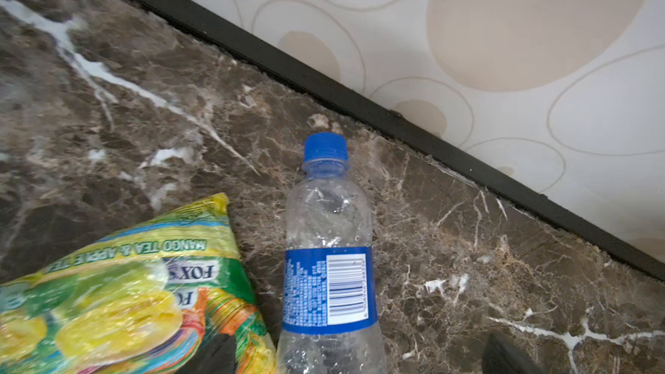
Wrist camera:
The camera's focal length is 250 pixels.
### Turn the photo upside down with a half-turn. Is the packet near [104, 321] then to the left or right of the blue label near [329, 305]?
right

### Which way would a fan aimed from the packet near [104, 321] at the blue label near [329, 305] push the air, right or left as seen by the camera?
right

